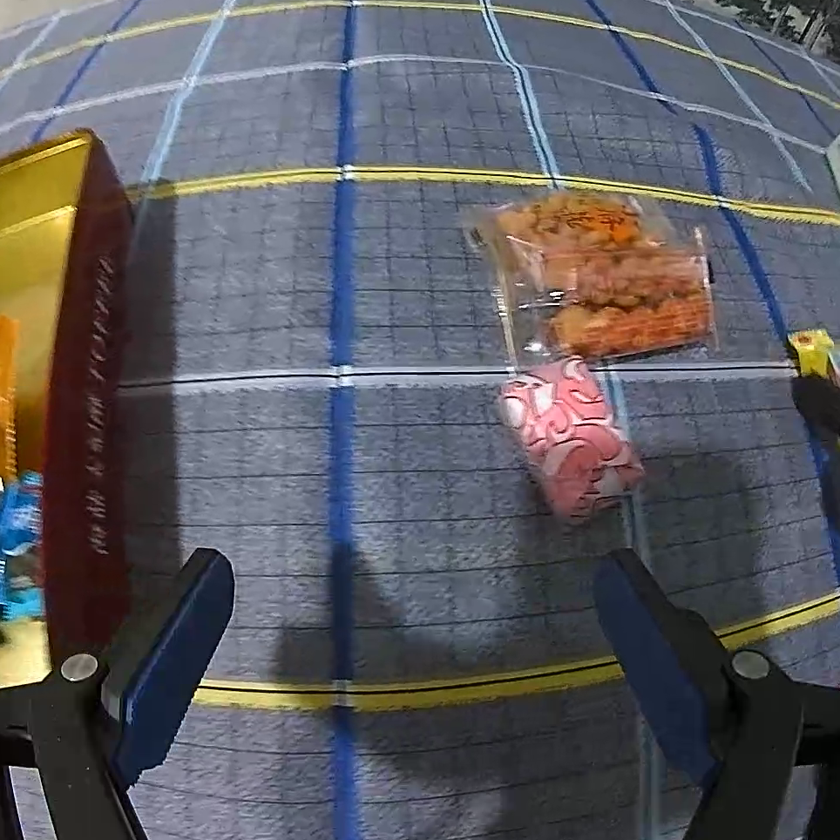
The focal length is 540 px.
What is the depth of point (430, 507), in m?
0.178
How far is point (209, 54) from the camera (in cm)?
29.1
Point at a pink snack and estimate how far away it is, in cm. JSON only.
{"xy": [583, 463], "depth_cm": 16.3}
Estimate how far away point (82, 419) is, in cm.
15.2
